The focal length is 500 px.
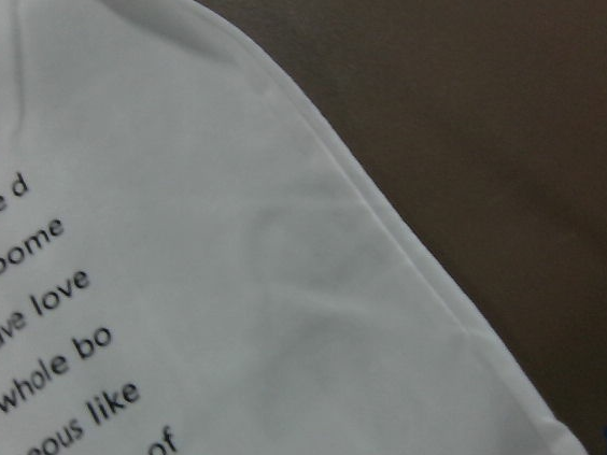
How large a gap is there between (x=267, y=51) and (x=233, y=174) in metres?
0.048

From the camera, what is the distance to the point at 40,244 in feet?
0.598

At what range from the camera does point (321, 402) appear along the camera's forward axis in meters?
0.163

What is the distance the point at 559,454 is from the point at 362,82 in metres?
0.136

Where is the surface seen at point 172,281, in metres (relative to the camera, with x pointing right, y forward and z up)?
(-0.046, 0.175, -0.019)

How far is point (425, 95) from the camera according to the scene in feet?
0.570

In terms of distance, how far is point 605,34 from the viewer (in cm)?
16.7

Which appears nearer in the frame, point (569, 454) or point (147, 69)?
point (569, 454)

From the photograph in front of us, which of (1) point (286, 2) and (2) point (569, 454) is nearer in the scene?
(2) point (569, 454)

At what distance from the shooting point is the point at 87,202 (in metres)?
0.183

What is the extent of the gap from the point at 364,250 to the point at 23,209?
0.128 m

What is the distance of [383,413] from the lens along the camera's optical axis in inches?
6.30

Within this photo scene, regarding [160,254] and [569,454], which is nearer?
[569,454]

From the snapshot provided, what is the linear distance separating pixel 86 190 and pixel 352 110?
102 millimetres

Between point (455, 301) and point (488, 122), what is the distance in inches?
2.42

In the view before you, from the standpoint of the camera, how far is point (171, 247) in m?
0.177

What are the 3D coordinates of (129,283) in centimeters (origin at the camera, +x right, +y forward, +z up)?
(-6.2, 17.6, -2.0)

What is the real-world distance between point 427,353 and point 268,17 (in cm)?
13.3

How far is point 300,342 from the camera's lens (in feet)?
0.548

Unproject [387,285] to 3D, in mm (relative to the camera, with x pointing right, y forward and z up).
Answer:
(28, 166, -19)

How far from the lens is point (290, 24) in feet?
0.607
